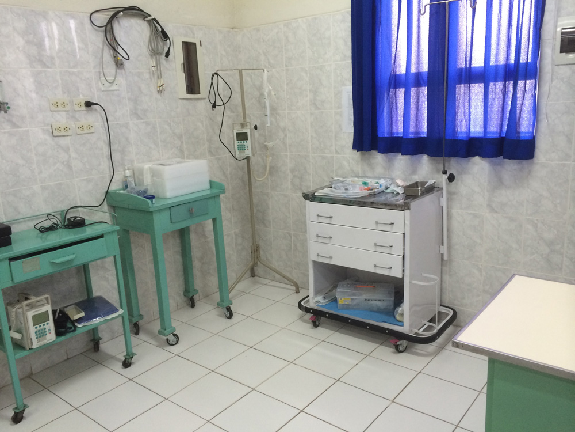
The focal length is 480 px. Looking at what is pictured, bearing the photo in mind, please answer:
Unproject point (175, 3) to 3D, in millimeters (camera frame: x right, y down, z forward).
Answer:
(-788, -1496, 3371)

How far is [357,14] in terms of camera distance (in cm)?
307

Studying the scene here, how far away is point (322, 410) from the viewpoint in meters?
2.36

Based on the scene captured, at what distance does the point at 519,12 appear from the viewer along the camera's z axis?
98.3 inches

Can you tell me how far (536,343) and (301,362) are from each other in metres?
1.68

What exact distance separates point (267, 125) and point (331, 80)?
68 centimetres

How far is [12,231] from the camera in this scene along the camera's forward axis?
2652mm

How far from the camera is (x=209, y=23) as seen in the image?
3.62m

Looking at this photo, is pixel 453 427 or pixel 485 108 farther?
pixel 485 108

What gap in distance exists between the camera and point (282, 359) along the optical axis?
2.86 m

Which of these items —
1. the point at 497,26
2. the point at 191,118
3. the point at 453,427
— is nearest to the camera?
the point at 453,427

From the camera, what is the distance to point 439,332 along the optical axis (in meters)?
2.81

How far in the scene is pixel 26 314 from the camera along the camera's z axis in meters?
2.40

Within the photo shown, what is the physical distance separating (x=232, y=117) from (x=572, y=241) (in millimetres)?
2535

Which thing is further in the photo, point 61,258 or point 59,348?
point 59,348

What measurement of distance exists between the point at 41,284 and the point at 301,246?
188 centimetres

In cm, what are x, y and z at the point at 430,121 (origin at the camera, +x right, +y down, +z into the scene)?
(86, -57, 287)

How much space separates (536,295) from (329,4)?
8.01 ft

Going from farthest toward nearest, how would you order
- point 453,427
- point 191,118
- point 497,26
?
point 191,118 > point 497,26 > point 453,427

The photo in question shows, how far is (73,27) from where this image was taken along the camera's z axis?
2.82 meters

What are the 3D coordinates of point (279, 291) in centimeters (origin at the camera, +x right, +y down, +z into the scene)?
(-6, 61, 391)

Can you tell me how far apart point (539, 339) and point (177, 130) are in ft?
9.11
